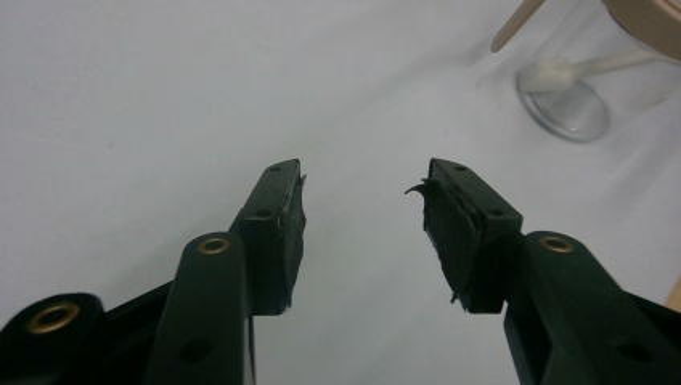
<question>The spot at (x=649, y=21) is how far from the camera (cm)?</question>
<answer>That's 16.2 centimeters.</answer>
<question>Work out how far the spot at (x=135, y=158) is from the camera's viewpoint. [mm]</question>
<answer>The depth is 186 millimeters.</answer>
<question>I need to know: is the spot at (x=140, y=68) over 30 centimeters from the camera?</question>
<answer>no</answer>
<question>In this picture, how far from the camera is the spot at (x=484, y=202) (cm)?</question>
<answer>Approximately 8.3 centimeters.</answer>
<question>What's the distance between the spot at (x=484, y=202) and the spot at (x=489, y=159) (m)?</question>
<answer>Best guess: 0.161 meters.</answer>
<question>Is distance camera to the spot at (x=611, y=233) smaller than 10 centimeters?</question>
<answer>no</answer>
